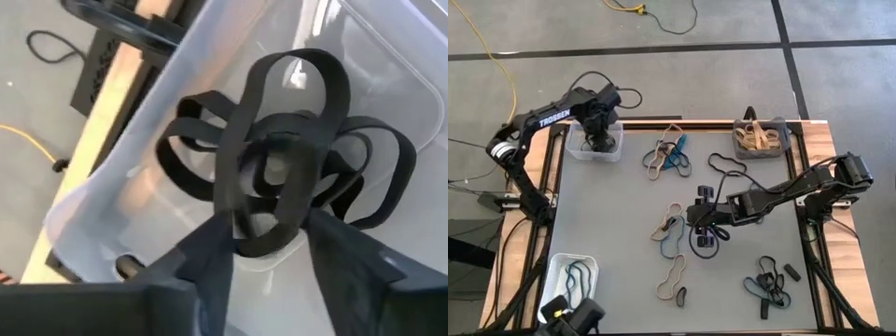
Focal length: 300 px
Q: From this vantage point, how far off is the spot at (76, 164) in feet? Reply in plain English.
A: Somewhere near 0.8 feet.
Q: The spot at (44, 122): more than 3.3 feet from the lens or not? (Y/N)
A: Y
Q: Along the viewing direction, how far away is the spot at (21, 183) in feet? Reply in plain English.
A: 4.9 feet.
Q: Is the spot at (315, 20) less than 1 foot out from the lens? (Y/N)
A: Y
Q: What's the distance between the spot at (14, 172) and the spot at (11, 156) in feet? Reply in plain English.
A: Estimated: 0.3 feet.
Q: For this photo, is the spot at (445, 56) or the spot at (14, 172) closer to the camera? Reply in plain English.
A: The spot at (445, 56).
